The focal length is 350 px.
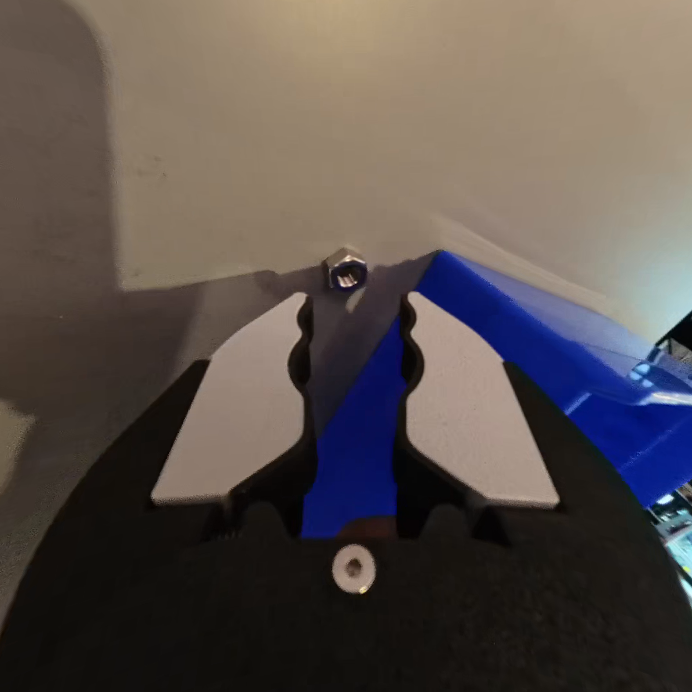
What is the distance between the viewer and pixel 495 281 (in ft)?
0.499

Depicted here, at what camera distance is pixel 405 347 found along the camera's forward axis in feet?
0.331

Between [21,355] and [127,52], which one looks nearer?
[127,52]

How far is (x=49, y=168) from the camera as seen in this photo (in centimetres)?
10.1

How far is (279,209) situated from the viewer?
0.425ft

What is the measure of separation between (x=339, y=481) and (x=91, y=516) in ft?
0.498

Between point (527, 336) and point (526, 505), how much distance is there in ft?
0.227

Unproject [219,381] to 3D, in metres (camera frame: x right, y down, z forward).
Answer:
(-0.030, 0.008, 0.088)

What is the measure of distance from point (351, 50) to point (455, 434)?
11.5 centimetres

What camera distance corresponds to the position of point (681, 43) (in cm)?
13.4

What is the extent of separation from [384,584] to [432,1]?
0.149 meters

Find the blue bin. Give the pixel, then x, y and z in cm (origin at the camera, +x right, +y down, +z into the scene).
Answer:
(530, 340), at (6.2, -0.3, 11.5)

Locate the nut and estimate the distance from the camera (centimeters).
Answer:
[344, 268], 15.2 centimeters

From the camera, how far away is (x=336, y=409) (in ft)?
0.741

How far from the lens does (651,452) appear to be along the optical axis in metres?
0.241

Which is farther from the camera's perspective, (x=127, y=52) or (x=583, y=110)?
(x=583, y=110)

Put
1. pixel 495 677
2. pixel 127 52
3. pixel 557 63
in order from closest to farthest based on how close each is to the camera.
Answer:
pixel 495 677
pixel 127 52
pixel 557 63

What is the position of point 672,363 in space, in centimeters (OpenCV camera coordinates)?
(18.1, 0.9, 18.9)

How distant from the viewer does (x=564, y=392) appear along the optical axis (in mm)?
101
